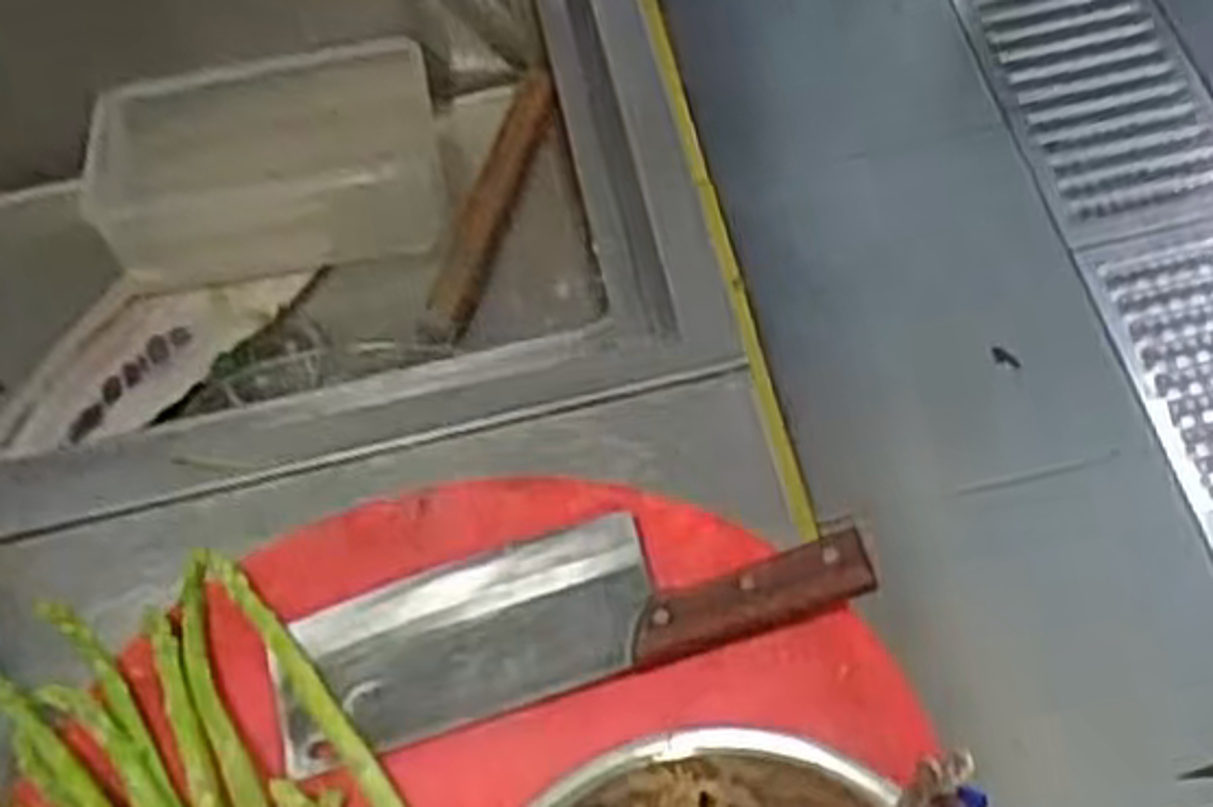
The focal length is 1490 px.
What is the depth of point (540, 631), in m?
0.719
